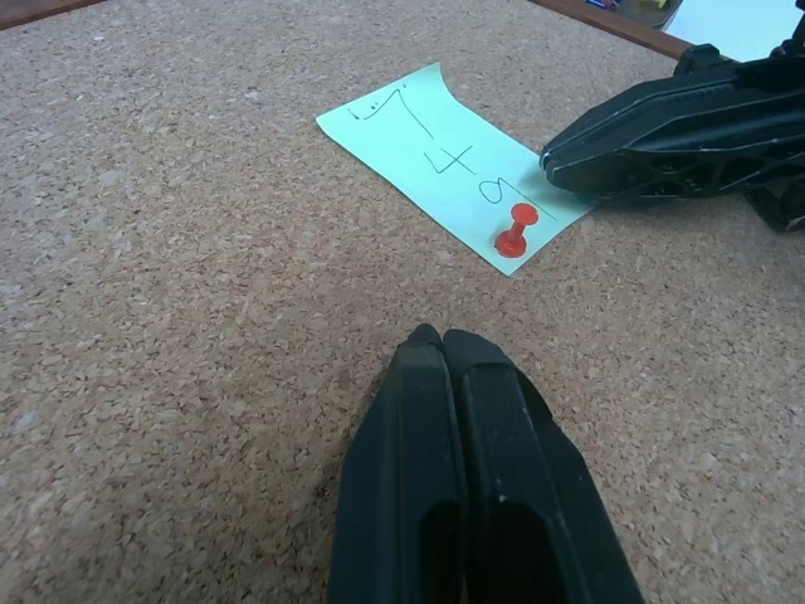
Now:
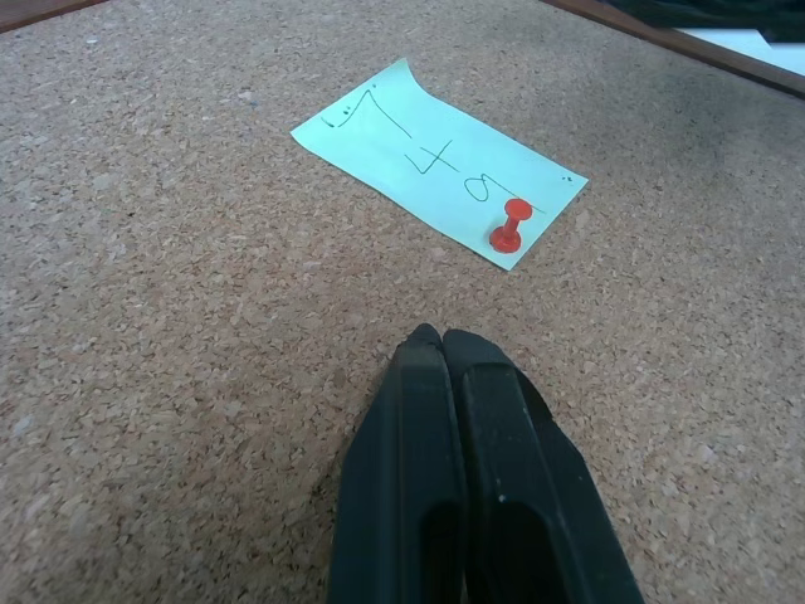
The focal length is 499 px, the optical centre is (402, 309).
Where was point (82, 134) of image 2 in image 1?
[88, 130]
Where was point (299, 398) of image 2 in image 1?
[304, 399]
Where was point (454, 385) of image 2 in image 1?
on the gripper
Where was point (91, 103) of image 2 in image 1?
[97, 100]
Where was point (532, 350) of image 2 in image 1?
[537, 355]
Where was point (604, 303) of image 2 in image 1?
[608, 309]
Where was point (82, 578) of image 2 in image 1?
[84, 576]
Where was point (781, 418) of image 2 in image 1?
[784, 427]
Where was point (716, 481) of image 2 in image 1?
[719, 488]
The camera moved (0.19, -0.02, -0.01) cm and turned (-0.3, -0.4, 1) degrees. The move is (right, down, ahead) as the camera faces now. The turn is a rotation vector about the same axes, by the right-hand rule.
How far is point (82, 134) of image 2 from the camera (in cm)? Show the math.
Same point in image 1: (88, 130)
Lens distortion: small
Without the rotation = (88, 130) rotated by (0.3, 0.4, -1) degrees = (89, 133)
Disparity in x = 89 − 82 = 7 px, too small to triangulate
Depth ≈ 13.4 cm
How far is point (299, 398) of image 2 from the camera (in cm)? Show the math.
Same point in image 1: (304, 399)
Lens distortion: small
Without the rotation = (304, 399) rotated by (0.3, 0.4, -1) degrees = (309, 398)
Disparity in x = 309 − 299 = 10 px
Pixels from centre = 309 − 402 = -93 px
Depth = (focal length × move right − pixels from centre × move ahead) / disparity = (499 × 0.19 − (-93) × (-0.01)) / 10 = (94.81 − 0.93) / 10 = 93.88 / 10 = 9.4 cm
